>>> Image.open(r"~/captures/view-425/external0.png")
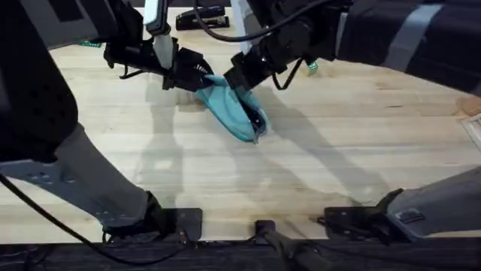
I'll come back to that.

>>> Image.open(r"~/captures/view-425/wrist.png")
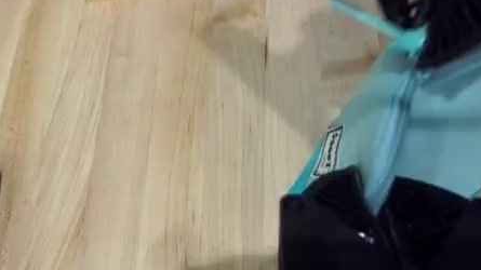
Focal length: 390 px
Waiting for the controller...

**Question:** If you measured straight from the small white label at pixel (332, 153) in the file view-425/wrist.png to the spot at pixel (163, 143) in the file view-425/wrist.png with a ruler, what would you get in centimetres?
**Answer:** 15.2 cm

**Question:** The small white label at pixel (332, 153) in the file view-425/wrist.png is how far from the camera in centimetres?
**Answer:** 20.9 cm

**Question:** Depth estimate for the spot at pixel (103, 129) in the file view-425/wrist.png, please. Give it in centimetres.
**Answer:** 33.2 cm

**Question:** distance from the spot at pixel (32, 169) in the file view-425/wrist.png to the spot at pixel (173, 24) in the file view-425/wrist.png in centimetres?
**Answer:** 16.7 cm

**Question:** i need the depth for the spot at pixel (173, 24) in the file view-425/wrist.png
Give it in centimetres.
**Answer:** 35.9 cm

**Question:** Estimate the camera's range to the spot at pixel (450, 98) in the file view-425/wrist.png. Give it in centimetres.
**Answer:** 18.8 cm

